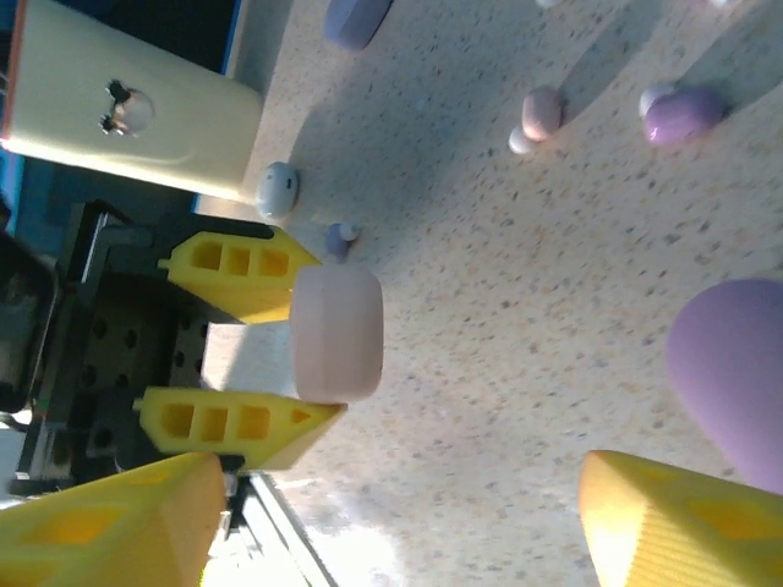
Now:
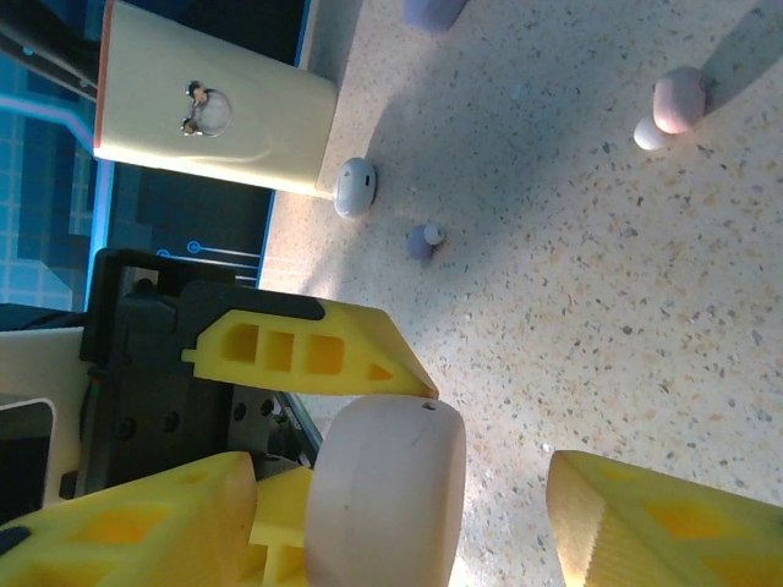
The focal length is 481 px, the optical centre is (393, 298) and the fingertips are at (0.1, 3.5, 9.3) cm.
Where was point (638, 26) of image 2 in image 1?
[514, 53]
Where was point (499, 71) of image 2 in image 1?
[407, 86]
